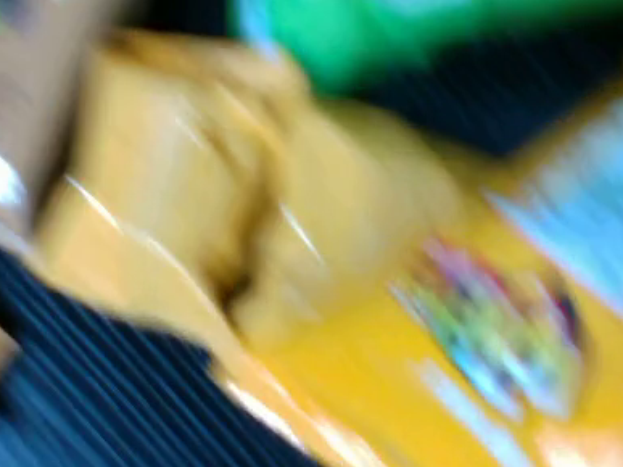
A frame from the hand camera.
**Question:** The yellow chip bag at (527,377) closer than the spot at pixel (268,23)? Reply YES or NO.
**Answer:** YES.

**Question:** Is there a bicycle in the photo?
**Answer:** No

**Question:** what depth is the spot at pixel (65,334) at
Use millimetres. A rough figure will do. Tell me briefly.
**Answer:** Approximately 308 millimetres.

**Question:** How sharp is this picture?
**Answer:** Very blurry, as if from motion

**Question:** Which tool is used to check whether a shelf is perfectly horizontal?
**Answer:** A spirit level

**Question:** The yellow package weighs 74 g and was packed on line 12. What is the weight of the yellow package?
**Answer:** 74 g

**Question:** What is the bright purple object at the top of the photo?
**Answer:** The bright object at the top is green, not purple, and it's too blurred to identify.

